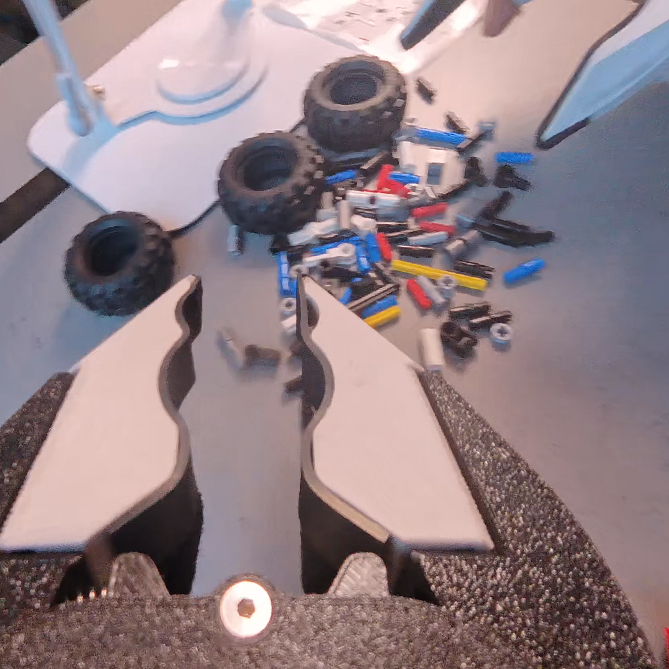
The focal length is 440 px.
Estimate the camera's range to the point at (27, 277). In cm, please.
about 22.5cm
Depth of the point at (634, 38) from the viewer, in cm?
about 14.5cm
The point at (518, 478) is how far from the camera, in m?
about 0.080m
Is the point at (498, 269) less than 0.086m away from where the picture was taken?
no
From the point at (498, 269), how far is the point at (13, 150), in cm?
about 31.9cm
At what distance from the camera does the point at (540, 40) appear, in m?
about 0.270m
